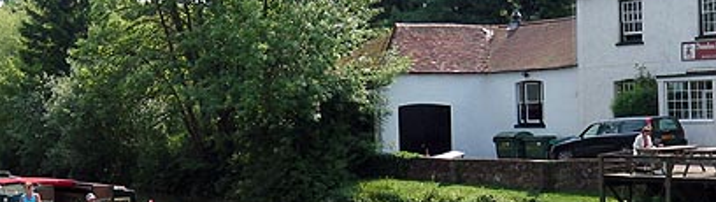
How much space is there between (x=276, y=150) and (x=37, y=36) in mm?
22237

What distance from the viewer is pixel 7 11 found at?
69.6 metres

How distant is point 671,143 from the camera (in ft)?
106

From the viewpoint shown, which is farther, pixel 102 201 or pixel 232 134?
pixel 232 134

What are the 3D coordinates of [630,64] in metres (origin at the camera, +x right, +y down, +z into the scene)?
(7.77, -1.05, 36.57)

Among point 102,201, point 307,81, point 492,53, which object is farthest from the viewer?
point 492,53

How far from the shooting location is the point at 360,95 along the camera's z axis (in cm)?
3756

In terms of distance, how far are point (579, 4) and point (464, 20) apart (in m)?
19.0

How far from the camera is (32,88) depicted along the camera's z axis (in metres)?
54.4

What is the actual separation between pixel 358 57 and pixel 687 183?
48.6 feet

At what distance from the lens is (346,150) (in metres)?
38.3

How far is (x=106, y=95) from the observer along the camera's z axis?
42.6 meters

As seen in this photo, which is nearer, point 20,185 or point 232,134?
point 20,185

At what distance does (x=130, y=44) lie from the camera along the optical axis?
39985 millimetres

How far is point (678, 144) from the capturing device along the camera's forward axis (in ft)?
106

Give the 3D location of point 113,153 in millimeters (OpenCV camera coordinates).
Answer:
(-9058, 1954, 49223)

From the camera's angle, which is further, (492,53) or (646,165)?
(492,53)

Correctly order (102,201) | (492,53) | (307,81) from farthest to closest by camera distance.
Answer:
(492,53)
(307,81)
(102,201)

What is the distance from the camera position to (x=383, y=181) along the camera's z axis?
121ft

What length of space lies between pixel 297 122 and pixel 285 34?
3.85m

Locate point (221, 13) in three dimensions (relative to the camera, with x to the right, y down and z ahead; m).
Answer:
(-3.85, -2.50, 37.41)

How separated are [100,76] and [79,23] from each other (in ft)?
62.4

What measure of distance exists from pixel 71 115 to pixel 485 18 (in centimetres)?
1904
